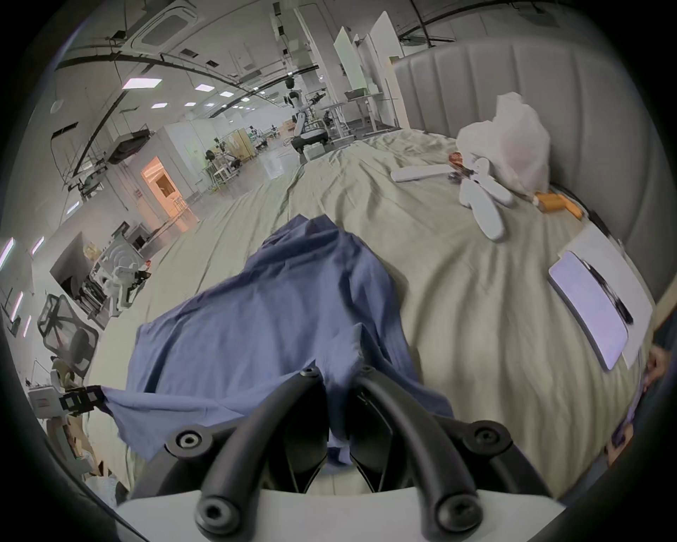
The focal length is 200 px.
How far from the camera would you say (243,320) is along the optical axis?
28.9 centimetres

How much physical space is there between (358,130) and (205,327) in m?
4.412

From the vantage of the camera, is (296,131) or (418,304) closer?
(418,304)

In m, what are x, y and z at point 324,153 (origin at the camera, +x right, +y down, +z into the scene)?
(-0.238, -1.910, 2.893)

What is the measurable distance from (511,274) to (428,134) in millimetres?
691

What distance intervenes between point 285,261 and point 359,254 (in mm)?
125

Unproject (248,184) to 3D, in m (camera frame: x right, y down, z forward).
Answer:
(-1.745, -1.680, 3.406)

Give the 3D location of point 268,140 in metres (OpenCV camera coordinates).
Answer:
(-2.305, -4.252, 5.389)

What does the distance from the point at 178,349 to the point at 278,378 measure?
265 mm

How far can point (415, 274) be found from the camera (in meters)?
0.245

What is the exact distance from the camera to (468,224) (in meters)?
0.271

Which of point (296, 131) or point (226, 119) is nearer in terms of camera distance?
point (296, 131)

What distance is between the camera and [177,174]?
466.3 centimetres

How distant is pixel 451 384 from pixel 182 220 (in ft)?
19.909

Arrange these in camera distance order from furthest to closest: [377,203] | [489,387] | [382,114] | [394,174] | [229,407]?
[382,114], [394,174], [377,203], [229,407], [489,387]

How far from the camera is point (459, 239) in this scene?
258 millimetres

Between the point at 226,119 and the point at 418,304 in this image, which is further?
the point at 226,119

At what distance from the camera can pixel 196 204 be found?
4.606 m

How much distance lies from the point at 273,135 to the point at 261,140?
444 mm

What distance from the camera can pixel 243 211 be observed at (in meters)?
0.652

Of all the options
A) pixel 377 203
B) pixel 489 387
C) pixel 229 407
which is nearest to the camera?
pixel 489 387

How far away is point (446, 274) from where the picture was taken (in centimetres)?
22.8

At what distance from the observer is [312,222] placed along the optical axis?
346 millimetres
